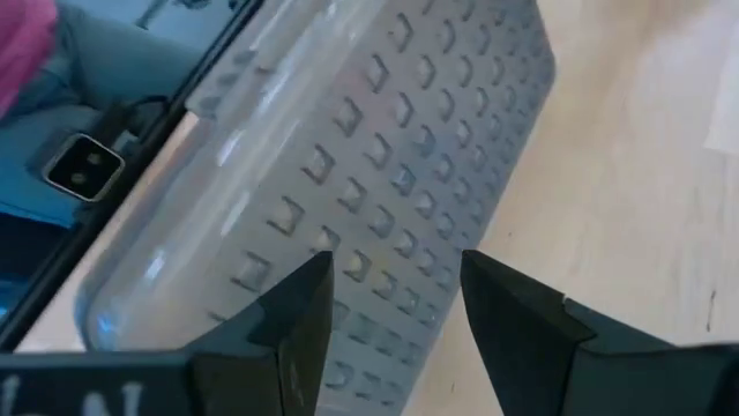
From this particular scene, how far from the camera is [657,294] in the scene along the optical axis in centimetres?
18.6

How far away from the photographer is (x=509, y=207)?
0.739ft

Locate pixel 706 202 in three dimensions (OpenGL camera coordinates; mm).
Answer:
(182, 4, -202)

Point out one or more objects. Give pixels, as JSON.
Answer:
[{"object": "clear dotted plastic lid", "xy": [348, 173]}]

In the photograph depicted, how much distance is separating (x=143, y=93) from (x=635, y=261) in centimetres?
41.6

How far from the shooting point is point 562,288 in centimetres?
19.6

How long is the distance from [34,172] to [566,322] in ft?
1.149

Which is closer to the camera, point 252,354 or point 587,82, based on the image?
point 252,354

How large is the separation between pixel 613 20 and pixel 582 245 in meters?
0.179

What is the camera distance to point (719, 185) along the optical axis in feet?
0.668

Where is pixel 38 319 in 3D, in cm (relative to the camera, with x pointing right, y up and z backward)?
(-25.9, -8.4, -28.3)

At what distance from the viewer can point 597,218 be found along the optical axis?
211mm

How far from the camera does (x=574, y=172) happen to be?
22.6cm

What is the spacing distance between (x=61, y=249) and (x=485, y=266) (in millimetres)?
350

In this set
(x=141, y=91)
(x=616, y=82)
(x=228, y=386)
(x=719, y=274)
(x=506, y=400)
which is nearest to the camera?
(x=228, y=386)

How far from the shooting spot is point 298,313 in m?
0.070

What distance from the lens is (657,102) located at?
0.763 feet

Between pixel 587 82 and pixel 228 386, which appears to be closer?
pixel 228 386
